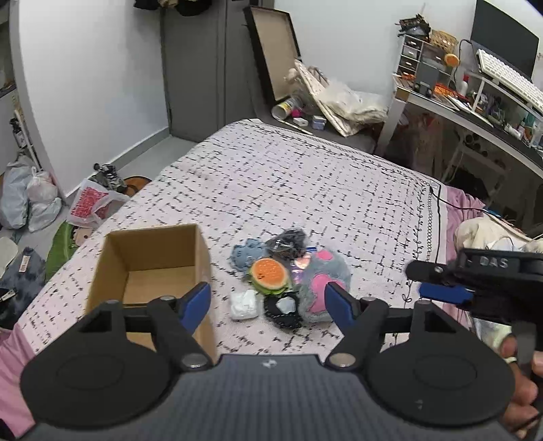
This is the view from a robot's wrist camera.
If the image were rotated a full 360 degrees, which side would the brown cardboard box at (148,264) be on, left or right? left
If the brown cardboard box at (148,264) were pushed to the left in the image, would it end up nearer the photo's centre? no
